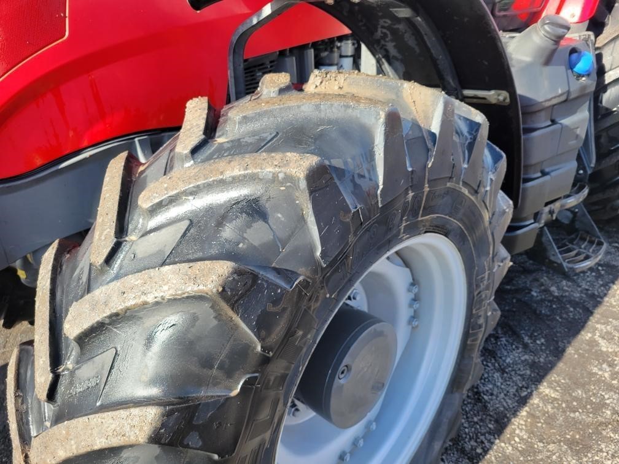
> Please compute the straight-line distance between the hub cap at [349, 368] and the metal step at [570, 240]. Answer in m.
1.37
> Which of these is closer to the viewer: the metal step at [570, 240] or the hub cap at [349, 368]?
hub cap
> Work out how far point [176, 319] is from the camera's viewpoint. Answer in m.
1.44
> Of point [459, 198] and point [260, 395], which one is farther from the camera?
point [459, 198]
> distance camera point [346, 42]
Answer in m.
2.41
